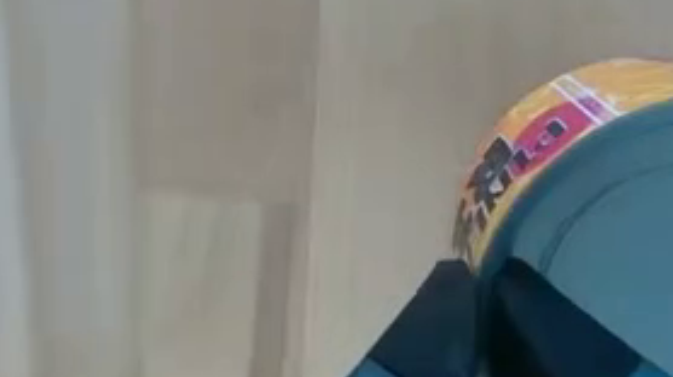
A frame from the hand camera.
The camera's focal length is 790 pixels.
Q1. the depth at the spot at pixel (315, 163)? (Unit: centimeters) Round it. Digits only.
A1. 21

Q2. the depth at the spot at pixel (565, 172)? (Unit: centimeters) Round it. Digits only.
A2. 10

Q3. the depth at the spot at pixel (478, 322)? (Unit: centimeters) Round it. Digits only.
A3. 9

